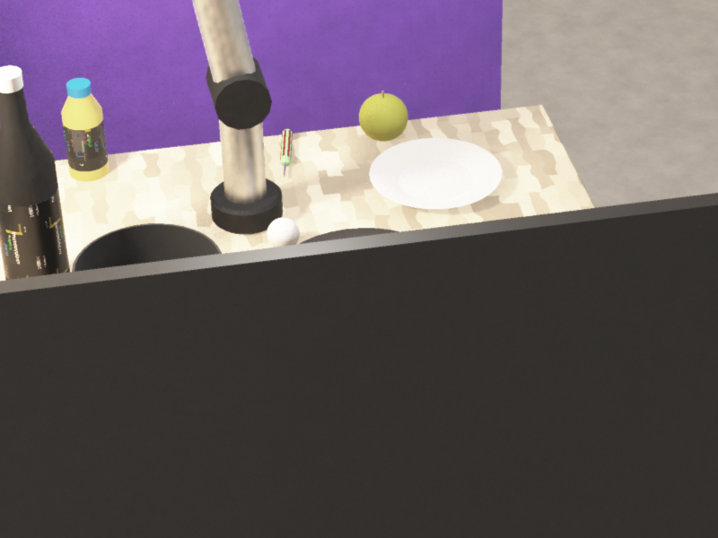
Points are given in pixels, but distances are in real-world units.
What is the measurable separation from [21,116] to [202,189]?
0.381m

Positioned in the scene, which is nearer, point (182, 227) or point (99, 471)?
point (99, 471)

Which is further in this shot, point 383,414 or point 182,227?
point 182,227

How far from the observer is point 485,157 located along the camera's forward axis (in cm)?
248.9

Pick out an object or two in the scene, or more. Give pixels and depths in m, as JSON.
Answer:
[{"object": "ball", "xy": [283, 232], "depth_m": 2.325}, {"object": "screwdriver", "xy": [285, 149], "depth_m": 2.518}]

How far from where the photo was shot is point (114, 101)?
2.813 metres

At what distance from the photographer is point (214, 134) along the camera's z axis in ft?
9.432

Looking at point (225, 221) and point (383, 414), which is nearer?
point (383, 414)

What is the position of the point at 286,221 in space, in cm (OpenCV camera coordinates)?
(-8.7, -5.7, 233.2)

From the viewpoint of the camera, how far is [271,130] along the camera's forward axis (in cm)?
288.8

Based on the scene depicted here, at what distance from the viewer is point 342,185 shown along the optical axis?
246.8cm

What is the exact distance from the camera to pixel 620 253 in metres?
1.816

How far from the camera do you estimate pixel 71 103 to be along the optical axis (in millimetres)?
2438

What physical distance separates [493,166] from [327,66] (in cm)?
46.3

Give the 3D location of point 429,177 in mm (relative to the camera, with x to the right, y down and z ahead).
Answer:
(90, -118, 2471)

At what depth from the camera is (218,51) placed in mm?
2249

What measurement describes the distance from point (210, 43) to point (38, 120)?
2.085 ft

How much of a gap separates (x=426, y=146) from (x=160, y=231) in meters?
0.439
